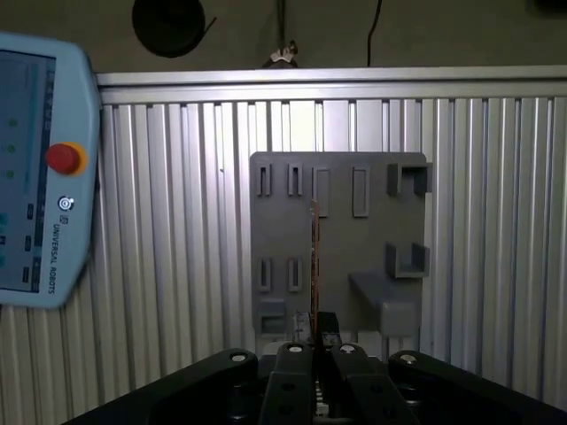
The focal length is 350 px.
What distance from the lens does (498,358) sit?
17.19 inches

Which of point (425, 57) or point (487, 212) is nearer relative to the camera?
point (487, 212)

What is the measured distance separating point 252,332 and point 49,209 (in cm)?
27.0

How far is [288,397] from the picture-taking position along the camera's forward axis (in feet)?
0.284

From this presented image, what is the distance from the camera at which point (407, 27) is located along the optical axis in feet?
3.915

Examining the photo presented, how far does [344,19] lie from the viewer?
117.9 cm

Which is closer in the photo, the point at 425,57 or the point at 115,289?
the point at 115,289

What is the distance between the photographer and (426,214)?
42.1cm

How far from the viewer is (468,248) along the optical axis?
0.425 meters

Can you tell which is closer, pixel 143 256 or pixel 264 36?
pixel 143 256

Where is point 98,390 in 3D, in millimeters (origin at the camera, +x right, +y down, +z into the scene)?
(-231, 217, 432)

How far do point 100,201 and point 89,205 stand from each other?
1.04 inches

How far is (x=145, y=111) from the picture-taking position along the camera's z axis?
0.406 m

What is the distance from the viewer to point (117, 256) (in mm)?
417

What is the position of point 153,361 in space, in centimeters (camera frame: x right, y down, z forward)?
(-16.1, 18.0, 42.9)

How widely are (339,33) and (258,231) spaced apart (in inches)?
40.40

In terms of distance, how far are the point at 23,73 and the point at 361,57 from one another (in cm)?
106.1
